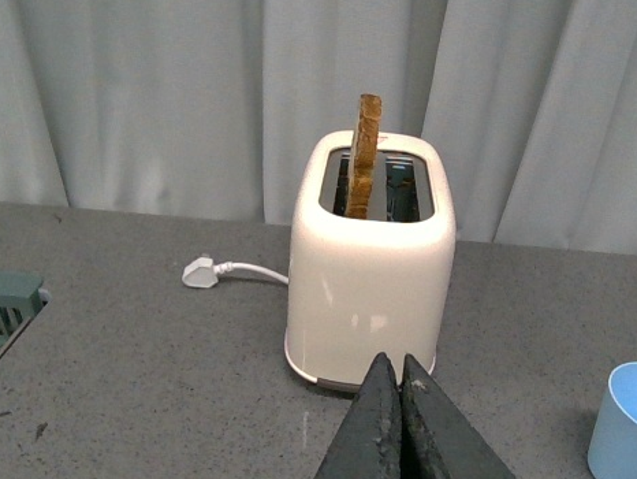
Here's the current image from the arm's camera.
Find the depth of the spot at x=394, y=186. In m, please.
0.523 m
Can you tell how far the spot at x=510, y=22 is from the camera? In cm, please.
58.2 cm
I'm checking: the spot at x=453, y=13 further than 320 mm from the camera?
yes
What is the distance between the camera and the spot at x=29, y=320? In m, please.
0.583 m
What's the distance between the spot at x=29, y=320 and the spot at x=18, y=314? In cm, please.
1.8 cm
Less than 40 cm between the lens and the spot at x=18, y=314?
no
